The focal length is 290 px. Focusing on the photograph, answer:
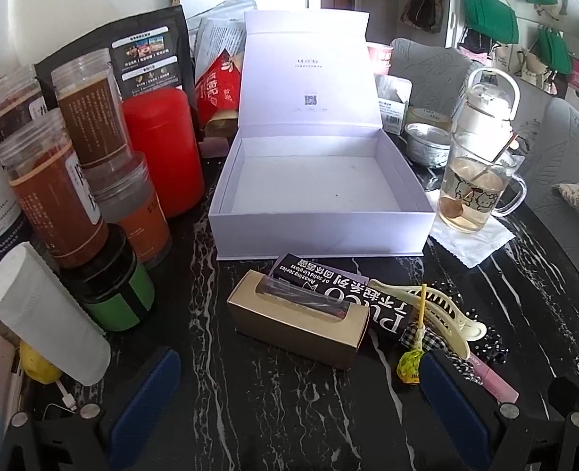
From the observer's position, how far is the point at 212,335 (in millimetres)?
234

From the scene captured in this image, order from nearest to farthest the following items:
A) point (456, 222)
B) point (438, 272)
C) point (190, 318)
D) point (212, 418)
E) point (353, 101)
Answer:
point (212, 418) → point (190, 318) → point (438, 272) → point (456, 222) → point (353, 101)

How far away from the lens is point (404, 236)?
27.8cm

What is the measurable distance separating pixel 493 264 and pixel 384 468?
0.855 ft

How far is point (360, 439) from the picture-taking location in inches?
6.49

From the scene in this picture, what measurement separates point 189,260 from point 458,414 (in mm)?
285

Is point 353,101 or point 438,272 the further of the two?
point 353,101

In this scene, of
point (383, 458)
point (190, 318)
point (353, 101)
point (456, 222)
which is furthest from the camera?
point (353, 101)

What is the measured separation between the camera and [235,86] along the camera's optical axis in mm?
437

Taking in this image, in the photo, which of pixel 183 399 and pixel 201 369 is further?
pixel 201 369

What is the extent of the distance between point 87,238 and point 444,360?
0.794 feet

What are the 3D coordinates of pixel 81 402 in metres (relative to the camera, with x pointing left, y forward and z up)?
(0.189, 0.176, -0.142)

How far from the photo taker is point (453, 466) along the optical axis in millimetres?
136

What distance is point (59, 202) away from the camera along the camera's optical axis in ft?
0.515

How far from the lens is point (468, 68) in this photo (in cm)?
55.2

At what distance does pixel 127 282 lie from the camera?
8.42 inches

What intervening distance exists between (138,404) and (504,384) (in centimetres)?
25.8

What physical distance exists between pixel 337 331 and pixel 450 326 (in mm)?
96

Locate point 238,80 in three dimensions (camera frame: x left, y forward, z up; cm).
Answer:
(8.7, 44.0, 26.6)

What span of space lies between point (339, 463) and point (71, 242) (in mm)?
256

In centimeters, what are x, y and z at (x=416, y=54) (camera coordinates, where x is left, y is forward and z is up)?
(-40.6, 75.0, 60.5)

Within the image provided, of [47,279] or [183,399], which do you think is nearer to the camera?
[47,279]

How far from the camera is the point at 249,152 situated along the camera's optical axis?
1.471ft
